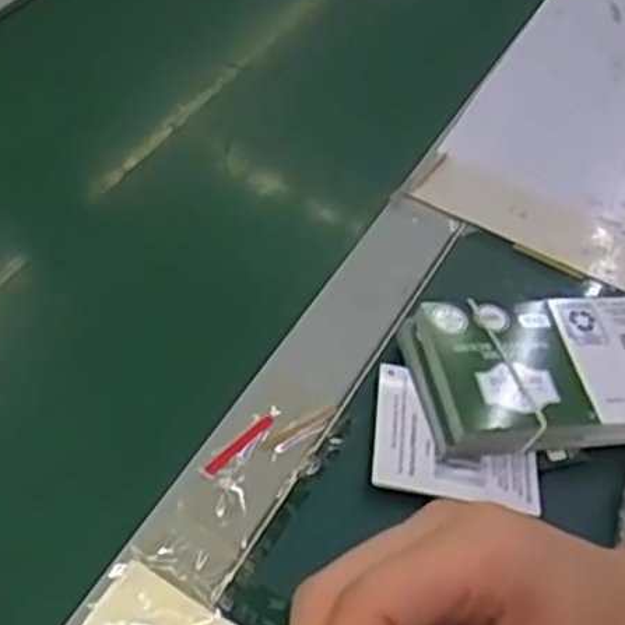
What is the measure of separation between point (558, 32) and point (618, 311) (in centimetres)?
25.2

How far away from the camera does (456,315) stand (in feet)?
1.339

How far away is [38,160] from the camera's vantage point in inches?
41.56

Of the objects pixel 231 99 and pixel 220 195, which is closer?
pixel 231 99

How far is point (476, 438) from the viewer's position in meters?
0.372

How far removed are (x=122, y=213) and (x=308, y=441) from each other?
0.864m

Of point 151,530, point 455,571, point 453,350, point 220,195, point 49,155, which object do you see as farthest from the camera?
point 220,195

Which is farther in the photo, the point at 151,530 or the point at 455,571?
the point at 151,530

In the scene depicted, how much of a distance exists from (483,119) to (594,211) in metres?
0.087

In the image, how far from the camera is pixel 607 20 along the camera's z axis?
0.623 metres

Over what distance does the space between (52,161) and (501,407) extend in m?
0.828

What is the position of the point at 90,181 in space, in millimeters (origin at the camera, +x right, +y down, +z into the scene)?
(-291, -172, 1116)

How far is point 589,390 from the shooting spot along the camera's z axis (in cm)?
39.5

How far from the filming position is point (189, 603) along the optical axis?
0.333 m

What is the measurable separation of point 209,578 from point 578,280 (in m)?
0.250

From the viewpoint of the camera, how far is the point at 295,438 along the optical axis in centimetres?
38.6

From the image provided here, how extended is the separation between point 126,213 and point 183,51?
279 millimetres

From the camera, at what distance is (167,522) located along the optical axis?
353mm

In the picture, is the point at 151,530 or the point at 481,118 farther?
the point at 481,118

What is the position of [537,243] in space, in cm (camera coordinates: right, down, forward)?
(12.1, -3.7, 47.6)

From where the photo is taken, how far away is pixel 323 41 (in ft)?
3.495

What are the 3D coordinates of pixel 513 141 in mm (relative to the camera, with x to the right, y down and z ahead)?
(121, -103, 526)

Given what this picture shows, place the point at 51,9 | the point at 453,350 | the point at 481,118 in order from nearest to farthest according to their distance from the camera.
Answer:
the point at 453,350 < the point at 481,118 < the point at 51,9
